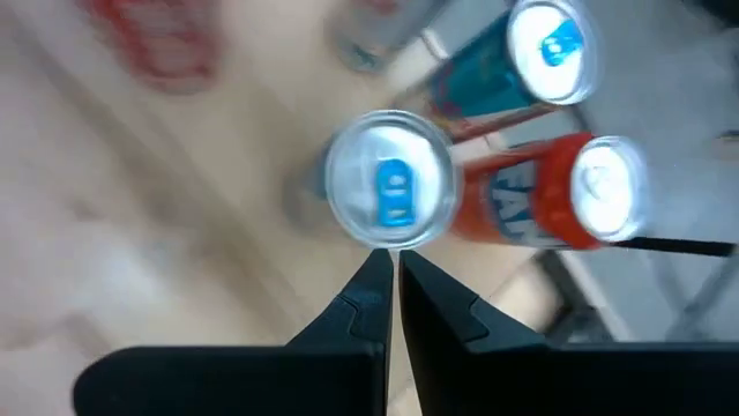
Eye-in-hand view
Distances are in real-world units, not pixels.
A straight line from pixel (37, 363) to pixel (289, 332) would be 16 centimeters long.
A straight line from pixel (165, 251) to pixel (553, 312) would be 36 centimeters long.
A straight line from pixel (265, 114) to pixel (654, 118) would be 201 centimeters long.
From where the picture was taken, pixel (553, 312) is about 38 centimeters away.
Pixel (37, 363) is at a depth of 24 centimeters.
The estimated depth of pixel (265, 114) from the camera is 25 centimeters.
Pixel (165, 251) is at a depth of 27 centimeters.
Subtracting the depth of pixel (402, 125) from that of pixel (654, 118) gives 155 centimeters.
